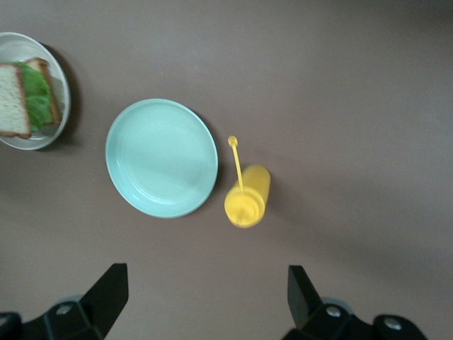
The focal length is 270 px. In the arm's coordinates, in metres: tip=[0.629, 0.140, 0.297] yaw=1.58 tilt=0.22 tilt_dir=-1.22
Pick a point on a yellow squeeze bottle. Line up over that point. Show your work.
Yellow squeeze bottle: at (245, 200)
Where the gripper would land: (244, 199)
Gap right in the image ≈ 0.001 m
Gap up in the image ≈ -0.001 m
Image right, in the arm's axes = (cos(yaw), sin(yaw)) = (cos(1.58), sin(1.58)) = (-0.009, 1.000)
Image up, in the arm's axes = (-sin(yaw), cos(yaw)) = (-1.000, -0.009)
Move = gap right * image right + gap up * image up = 0.001 * (-0.009, 1.000) + (-0.001) * (-1.000, -0.009) = (0.001, 0.001) m
Goal = tip + move = (0.629, 0.140) + (0.001, 0.001) = (0.630, 0.141) m
Distance to move = sqrt(0.001^2 + 0.001^2) = 0.001 m
Lined up to begin with (within 0.02 m)? 0.001 < 0.02, so yes
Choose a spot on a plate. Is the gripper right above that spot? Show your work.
Plate: at (163, 161)
Where the gripper would land: (244, 199)
Gap right in the image ≈ -0.160 m
Gap up in the image ≈ 0.019 m
Image right, in the arm's axes = (cos(yaw), sin(yaw)) = (cos(1.58), sin(1.58)) = (-0.009, 1.000)
Image up, in the arm's axes = (-sin(yaw), cos(yaw)) = (-1.000, -0.009)
Move = gap right * image right + gap up * image up = -0.160 * (-0.009, 1.000) + 0.019 * (-1.000, -0.009) = (-0.018, -0.160) m
Goal = tip + move = (0.629, 0.140) + (-0.018, -0.160) = (0.611, -0.020) m
Distance to move = sqrt((-0.018)^2 + (-0.160)^2) = 0.161 m
Lined up (within 0.02 m)? 0.161 >= 0.02, so no
